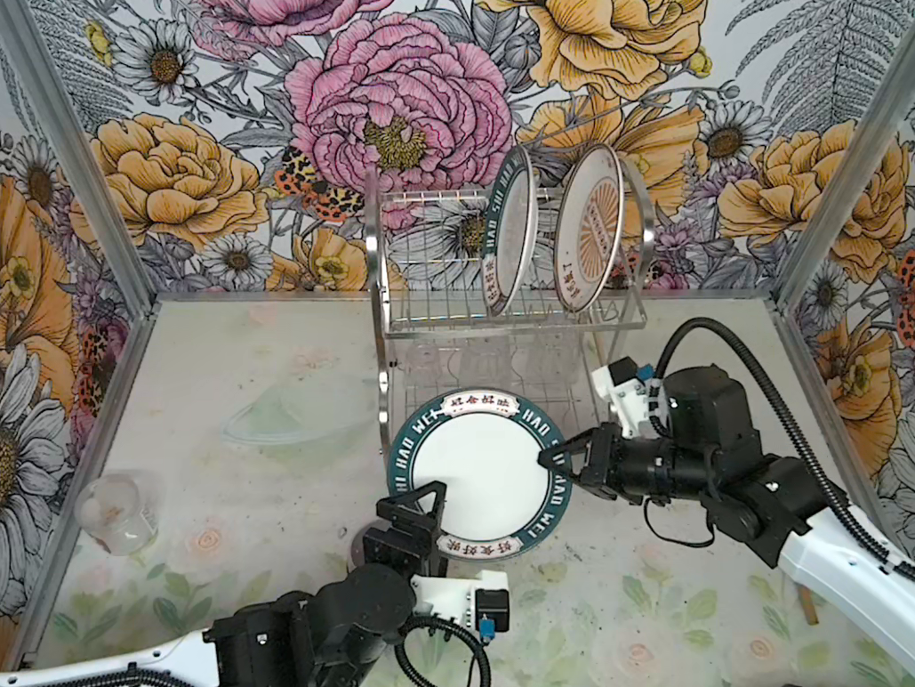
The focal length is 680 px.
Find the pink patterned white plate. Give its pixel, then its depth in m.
(585, 253), 0.859 m
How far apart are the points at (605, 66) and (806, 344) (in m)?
0.65
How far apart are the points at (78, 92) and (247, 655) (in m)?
0.86
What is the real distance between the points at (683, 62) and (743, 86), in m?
0.10
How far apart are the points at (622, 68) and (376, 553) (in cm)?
75.5
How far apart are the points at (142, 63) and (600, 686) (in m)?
1.03
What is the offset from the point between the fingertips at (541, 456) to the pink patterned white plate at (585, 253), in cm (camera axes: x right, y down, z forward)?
7.1, -24.3, 10.5
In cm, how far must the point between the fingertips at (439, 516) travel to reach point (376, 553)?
10.4
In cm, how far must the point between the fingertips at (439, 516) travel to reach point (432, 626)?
13.7
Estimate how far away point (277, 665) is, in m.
0.54
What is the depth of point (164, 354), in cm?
116.5
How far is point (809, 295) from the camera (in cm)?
123.9
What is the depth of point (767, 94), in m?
1.00
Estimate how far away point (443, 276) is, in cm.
126.6
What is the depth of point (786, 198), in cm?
114.4
